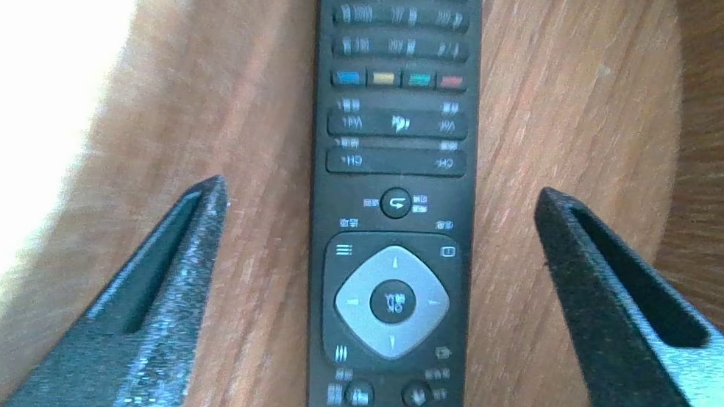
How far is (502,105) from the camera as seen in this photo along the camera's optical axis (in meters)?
0.165

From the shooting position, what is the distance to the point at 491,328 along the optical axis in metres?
0.166

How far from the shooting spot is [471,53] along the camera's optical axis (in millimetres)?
131

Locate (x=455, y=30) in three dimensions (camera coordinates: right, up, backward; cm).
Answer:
(2.5, 4.7, -13.1)

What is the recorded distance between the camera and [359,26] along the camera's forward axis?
130 millimetres

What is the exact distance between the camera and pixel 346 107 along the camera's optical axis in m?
0.129

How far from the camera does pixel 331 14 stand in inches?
5.12

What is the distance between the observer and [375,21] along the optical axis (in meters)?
0.130

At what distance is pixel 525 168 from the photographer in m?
0.166

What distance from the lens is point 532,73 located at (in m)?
0.163
